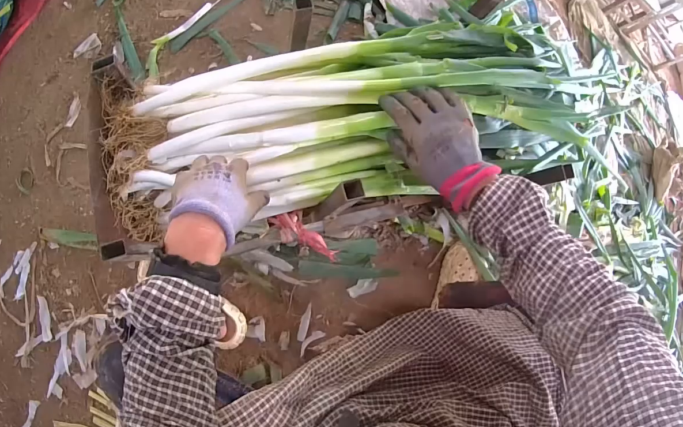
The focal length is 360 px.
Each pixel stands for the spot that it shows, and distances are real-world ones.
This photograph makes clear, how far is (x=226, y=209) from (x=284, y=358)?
557 mm

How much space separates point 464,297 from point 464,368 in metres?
0.234

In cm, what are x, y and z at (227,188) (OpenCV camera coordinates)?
(-10.5, -2.5, 31.6)

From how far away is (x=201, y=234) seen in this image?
0.272 metres

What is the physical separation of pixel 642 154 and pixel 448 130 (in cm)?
144.2

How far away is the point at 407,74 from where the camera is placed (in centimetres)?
45.2

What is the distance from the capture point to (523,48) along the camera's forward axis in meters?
0.517

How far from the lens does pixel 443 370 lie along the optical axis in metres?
0.535

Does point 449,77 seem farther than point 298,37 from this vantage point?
No

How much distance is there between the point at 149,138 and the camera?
445mm

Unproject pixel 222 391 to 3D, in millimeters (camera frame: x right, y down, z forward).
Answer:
(-128, 181, 322)

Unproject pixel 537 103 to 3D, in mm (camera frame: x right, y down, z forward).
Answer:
(299, -183, 477)

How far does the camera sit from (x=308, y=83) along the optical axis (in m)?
0.457

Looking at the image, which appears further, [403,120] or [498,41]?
[498,41]

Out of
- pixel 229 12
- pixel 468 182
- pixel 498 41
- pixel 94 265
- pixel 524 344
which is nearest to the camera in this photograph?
pixel 468 182

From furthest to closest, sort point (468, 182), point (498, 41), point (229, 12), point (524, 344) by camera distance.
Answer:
point (229, 12) → point (498, 41) → point (524, 344) → point (468, 182)

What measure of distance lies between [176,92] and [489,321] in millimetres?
584

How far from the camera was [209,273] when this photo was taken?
27.5 cm

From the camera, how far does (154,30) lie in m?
0.775

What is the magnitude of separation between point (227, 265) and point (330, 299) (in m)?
0.243

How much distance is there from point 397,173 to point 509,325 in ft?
0.984

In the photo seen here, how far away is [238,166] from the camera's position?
359 mm
